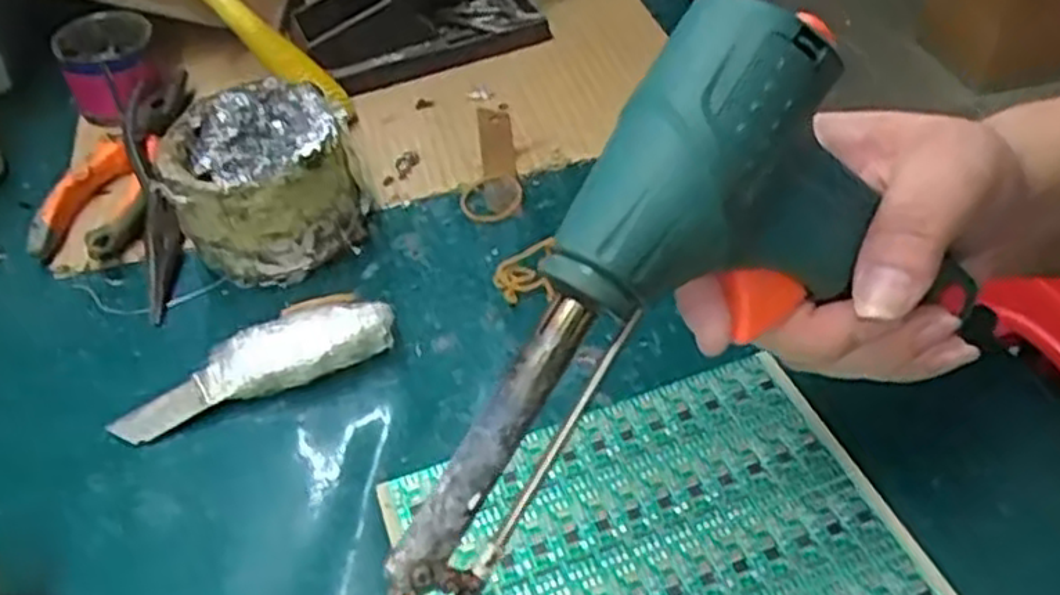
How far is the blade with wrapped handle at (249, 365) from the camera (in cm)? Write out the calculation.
Endpoints: (106, 426), (393, 320)
Real size ≈ 12.9 cm
Size in pixels = √((393 − 106)² + (426 − 320)²) = 306 px
Focal length ≈ 900 px
Distance from the camera = focal length × real size / size in pixels = 900 × 12.9 / 306 = 37.9 cm
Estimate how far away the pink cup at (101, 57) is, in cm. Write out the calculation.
Endpoints: (106, 10), (106, 126)
Real size ≈ 6.8 cm
Size in pixels = 126 − 10 = 116 px
Distance from the camera = focal length × real size / size in pixels = 900 × 6.8 / 116 = 52.8 cm
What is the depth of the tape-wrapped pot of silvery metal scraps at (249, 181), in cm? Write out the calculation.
Endpoints: (205, 95), (301, 281)
Real size ≈ 9.9 cm
Size in pixels = √((301 − 205)² + (281 − 95)²) = 209 px
Distance from the camera = focal length × real size / size in pixels = 900 × 9.9 / 209 = 42.6 cm
